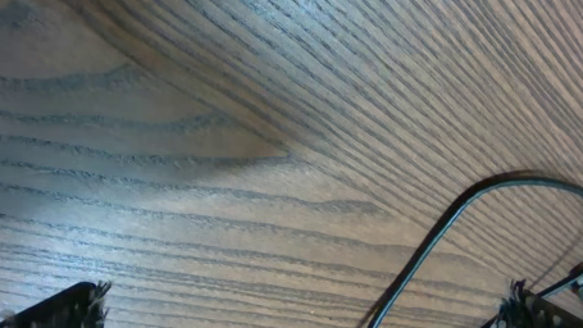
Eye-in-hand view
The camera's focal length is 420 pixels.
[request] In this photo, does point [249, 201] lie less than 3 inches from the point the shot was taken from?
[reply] No
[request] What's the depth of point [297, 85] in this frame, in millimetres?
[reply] Depth: 149 millimetres.
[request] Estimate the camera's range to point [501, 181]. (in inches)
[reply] Its depth is about 8.2 inches.
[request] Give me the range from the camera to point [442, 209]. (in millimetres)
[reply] It's roughly 205 millimetres from the lens.
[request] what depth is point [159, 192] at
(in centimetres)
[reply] Roughly 15.2 centimetres.
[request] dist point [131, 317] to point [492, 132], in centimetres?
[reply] approx 18.0 centimetres
